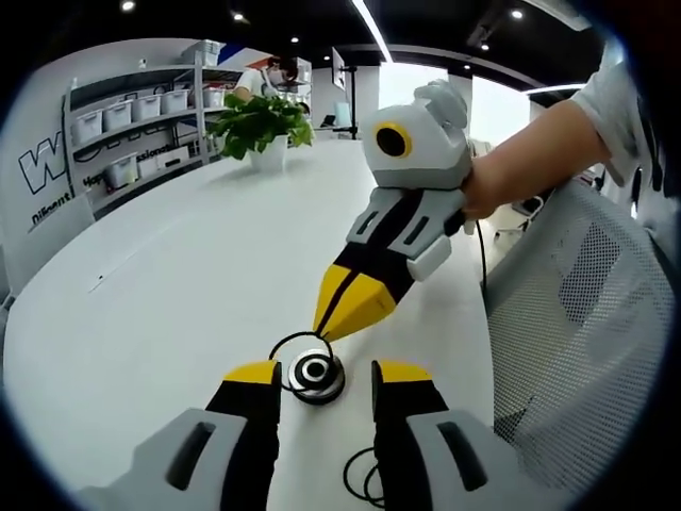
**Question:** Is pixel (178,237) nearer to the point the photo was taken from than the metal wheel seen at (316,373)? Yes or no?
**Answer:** no

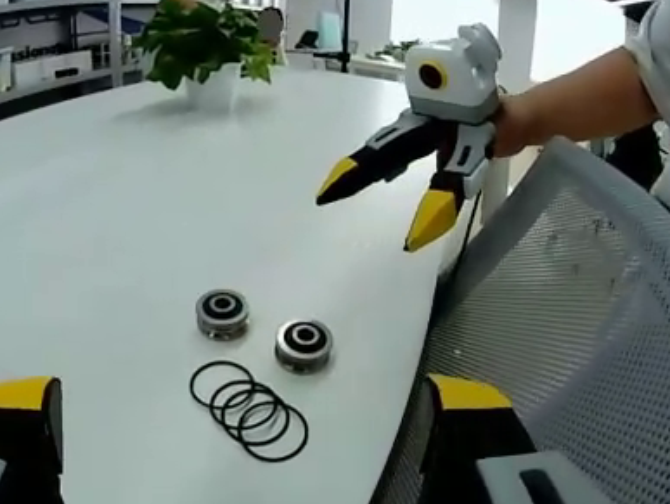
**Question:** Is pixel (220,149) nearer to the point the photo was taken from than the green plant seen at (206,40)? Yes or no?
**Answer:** yes

